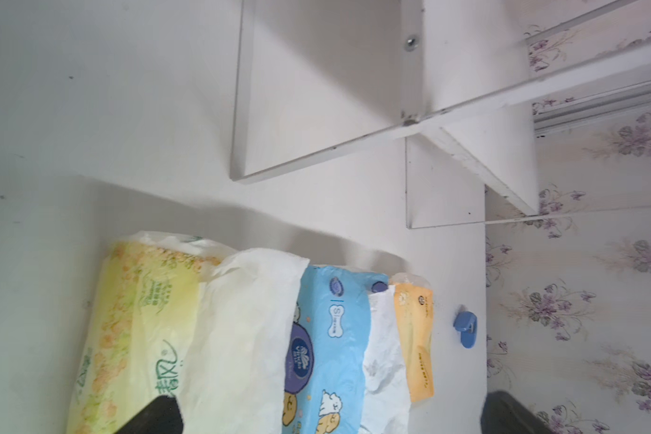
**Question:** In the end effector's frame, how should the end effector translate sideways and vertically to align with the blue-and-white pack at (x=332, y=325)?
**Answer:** 0.2 centimetres left; 8.2 centimetres down

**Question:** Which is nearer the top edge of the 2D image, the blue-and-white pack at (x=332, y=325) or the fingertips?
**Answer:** the blue-and-white pack at (x=332, y=325)

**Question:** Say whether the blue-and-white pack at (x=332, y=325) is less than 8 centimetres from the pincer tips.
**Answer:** no

